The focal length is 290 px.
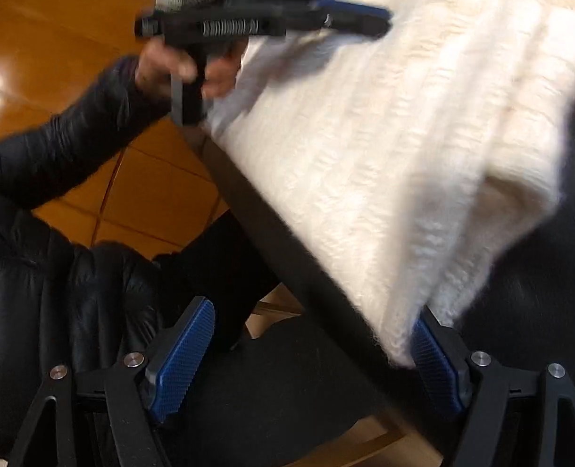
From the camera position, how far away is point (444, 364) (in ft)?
0.232

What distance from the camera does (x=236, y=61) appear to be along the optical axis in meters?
0.183

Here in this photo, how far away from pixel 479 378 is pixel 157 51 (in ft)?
0.833

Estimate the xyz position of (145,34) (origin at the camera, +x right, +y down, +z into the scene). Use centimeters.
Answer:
(-9.5, -12.7, 13.8)

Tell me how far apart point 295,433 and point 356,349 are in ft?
0.533

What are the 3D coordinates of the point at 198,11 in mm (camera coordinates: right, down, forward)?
(-54, -127, 126)

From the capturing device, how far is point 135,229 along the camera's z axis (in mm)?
1219

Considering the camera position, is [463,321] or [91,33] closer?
[463,321]

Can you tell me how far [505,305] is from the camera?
0.316 ft

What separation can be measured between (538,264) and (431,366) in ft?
0.219

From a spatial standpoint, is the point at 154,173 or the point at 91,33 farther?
the point at 154,173

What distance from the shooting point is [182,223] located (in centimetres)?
135.1

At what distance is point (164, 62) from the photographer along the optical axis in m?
0.172

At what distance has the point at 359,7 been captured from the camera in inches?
5.41

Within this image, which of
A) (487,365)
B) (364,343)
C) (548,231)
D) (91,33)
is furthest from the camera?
(91,33)

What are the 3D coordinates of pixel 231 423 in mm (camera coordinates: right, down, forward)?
(-56, 181, 230)

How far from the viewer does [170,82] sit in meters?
0.206

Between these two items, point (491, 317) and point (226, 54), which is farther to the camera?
point (226, 54)

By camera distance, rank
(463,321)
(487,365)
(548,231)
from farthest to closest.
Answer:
(463,321) → (548,231) → (487,365)

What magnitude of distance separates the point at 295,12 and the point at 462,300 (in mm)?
181

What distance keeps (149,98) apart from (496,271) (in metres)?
0.292

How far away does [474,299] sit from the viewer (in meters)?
0.109

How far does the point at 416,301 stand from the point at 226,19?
0.179 m
